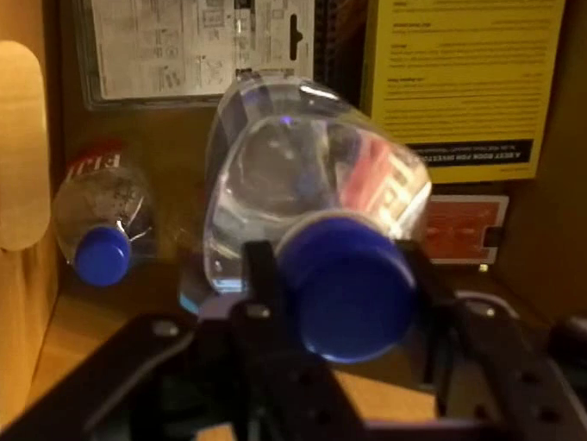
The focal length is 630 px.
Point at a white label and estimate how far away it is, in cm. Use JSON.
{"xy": [166, 22], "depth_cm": 43.4}
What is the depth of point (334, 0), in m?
0.454
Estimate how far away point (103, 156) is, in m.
0.427
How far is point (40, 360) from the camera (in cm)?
37.7
